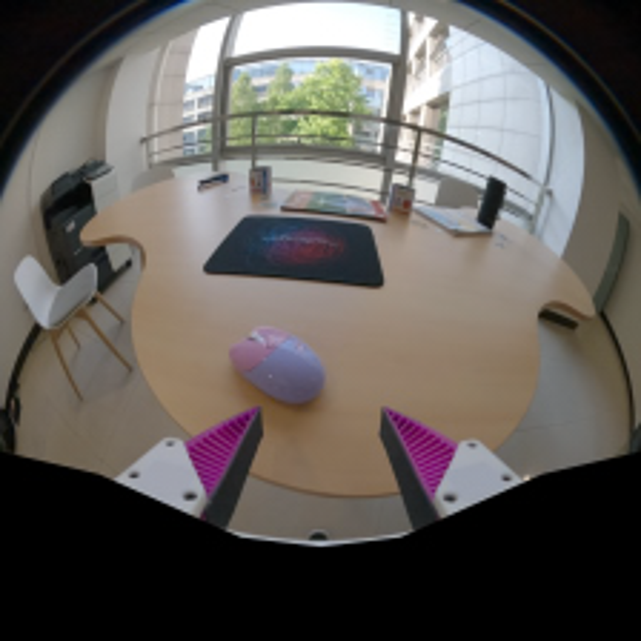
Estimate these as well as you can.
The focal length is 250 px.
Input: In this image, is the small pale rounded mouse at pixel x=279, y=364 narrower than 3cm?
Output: No.
